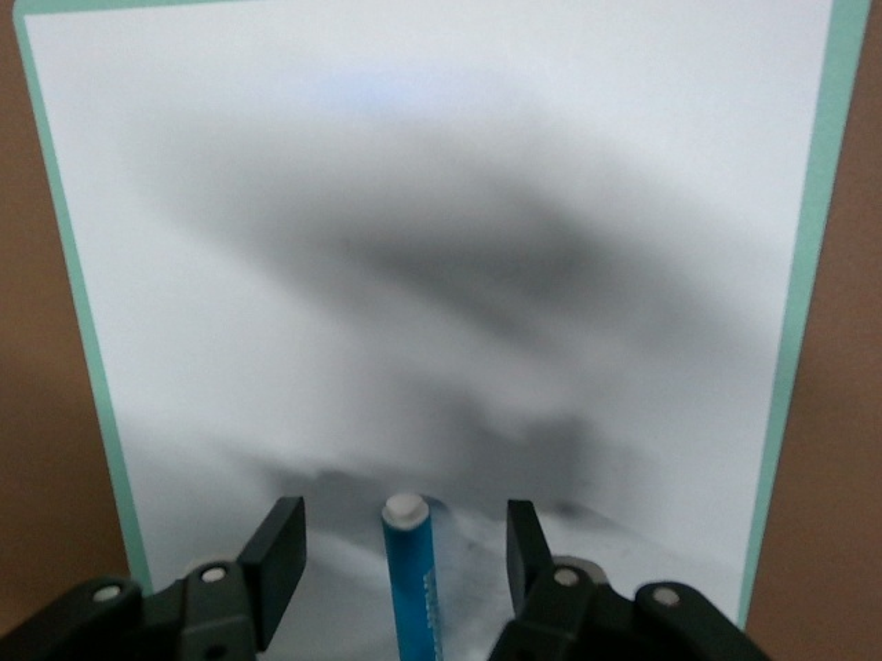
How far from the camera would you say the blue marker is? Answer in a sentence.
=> Seen from the camera, the blue marker lies at a depth of 171 millimeters.
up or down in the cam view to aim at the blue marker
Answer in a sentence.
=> The gripper, to aim squarely at the blue marker, must move in the image down.
